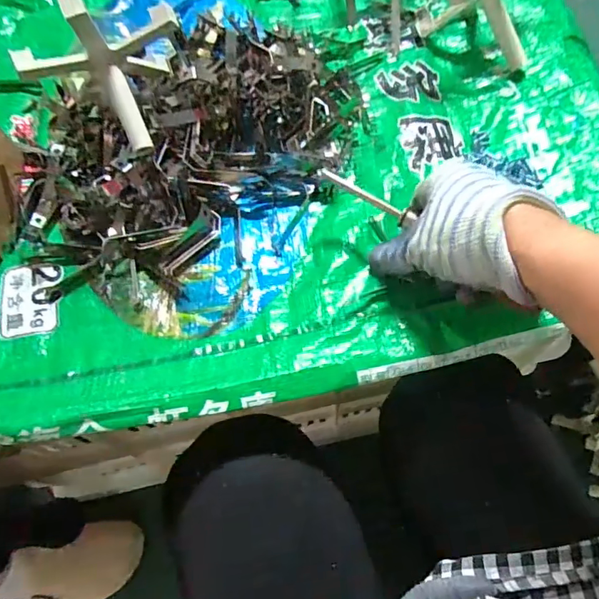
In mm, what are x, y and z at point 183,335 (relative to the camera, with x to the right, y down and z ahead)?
(-80, 26, 343)

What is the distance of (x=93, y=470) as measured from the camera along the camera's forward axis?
0.630 meters

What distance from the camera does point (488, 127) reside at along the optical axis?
0.409m

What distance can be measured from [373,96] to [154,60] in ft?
0.577

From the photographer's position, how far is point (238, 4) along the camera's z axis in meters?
0.492

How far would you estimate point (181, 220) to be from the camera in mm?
375

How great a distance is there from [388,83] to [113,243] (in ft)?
0.859

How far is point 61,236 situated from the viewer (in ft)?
1.256

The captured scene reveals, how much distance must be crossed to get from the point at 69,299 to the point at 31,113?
193mm

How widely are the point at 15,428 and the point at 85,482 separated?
1.245 ft

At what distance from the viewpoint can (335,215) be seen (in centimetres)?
37.5

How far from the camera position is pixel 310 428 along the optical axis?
40.6 cm

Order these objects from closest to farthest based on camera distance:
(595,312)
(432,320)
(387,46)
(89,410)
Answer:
(595,312), (89,410), (432,320), (387,46)

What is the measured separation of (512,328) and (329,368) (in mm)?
127

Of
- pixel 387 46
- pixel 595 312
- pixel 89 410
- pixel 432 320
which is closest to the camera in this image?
pixel 595 312

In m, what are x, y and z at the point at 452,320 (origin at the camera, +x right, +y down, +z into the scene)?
(0.106, 0.015, 0.335)

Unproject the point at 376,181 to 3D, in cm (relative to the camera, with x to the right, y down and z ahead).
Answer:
(6.0, -9.1, 38.8)

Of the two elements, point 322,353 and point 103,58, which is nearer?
point 322,353

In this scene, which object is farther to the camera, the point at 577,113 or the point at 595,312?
the point at 577,113

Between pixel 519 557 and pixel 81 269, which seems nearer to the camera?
pixel 519 557

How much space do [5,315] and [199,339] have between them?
14.0 cm

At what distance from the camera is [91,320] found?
0.354m

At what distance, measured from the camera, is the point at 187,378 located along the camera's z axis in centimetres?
31.7
